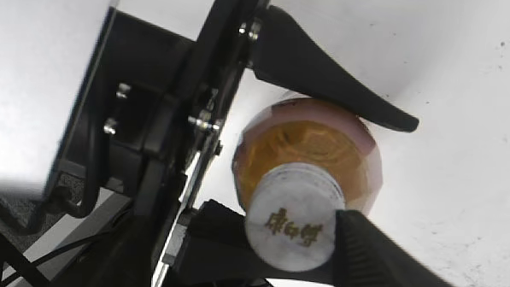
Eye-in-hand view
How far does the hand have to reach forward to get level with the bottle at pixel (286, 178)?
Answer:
1.1cm
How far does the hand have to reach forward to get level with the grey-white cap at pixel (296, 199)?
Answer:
0.6cm
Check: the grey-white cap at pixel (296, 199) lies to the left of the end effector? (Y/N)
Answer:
N
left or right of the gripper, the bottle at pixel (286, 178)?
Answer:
right
